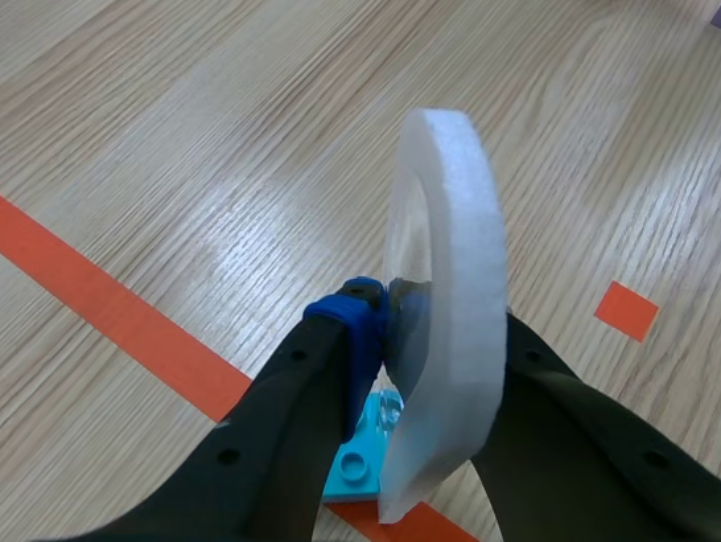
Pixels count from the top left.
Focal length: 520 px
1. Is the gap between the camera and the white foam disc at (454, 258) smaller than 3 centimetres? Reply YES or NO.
NO
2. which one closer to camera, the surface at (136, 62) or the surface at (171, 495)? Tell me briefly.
The surface at (171, 495) sits closer.
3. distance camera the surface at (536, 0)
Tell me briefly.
29.9 centimetres or so.
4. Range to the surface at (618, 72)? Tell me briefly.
Roughly 27.1 centimetres from the viewpoint.
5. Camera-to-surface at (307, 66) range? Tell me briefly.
28.1 centimetres, roughly.
